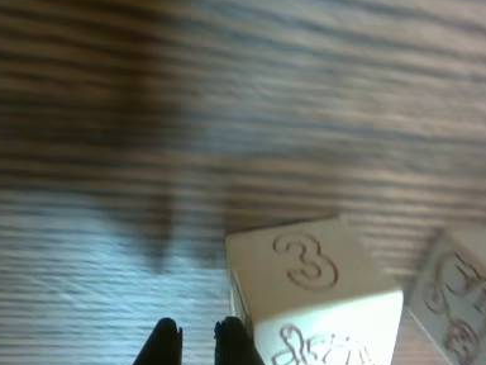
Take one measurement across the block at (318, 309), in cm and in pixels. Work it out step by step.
Real span ≈ 3.4 cm
Opposite edges: (243, 321), (402, 296)
Span in the image = √((402 - 243)² + (321 - 296)²) = 161 px
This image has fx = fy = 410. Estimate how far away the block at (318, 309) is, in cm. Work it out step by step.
Distance = focal length · real span / span in the image = 410 · 3.4 / 161 = 8.7 cm
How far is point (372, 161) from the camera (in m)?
0.10
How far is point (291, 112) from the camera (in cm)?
9.0
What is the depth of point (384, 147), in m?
0.10
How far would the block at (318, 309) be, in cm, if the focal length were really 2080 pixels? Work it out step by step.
Distance = focal length · real span / span in the image = 2080 · 3.4 / 161 = 43.9 cm
